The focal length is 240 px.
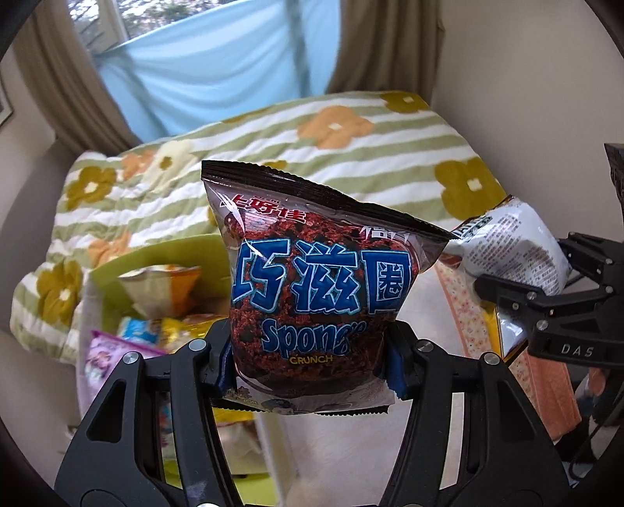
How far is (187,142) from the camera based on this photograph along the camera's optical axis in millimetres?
869

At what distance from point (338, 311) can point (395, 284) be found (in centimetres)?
2.1

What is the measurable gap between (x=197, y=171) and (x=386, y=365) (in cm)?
91.2

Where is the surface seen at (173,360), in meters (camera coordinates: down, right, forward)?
(0.039, -0.045, 0.062)

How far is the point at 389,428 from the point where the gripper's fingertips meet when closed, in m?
0.245

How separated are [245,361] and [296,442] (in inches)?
10.47

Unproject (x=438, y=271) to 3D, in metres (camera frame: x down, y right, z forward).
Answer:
(0.048, 0.195, 0.330)

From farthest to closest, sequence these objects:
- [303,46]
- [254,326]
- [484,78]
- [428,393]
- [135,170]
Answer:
[303,46] > [135,170] > [484,78] > [254,326] > [428,393]

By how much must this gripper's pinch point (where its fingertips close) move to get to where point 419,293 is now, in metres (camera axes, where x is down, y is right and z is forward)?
(0.043, 0.157, 0.186)

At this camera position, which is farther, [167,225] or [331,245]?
[167,225]

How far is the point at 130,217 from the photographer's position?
74.1 cm

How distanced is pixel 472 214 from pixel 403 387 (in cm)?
67.7

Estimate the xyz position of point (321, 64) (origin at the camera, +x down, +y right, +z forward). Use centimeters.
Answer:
(-97.1, 5.4, 106.5)

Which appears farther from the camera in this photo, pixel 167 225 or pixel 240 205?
pixel 167 225

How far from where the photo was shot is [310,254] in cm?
7.6

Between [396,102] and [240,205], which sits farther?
[396,102]

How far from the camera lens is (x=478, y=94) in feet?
2.273

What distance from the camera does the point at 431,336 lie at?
281mm

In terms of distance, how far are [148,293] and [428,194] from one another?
693 millimetres

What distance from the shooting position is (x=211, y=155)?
0.851 meters

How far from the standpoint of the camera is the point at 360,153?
2.470 ft

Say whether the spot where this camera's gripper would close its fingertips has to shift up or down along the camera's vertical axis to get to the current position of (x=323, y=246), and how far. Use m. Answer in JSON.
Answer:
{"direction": "up", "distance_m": 0.033}

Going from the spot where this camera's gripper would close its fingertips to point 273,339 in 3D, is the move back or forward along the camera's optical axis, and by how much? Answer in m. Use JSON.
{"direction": "back", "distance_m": 0.059}

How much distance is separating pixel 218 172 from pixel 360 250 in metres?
0.060

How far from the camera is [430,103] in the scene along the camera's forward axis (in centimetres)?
103.5

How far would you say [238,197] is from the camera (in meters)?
0.085

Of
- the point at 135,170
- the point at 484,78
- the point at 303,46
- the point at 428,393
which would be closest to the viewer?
the point at 428,393
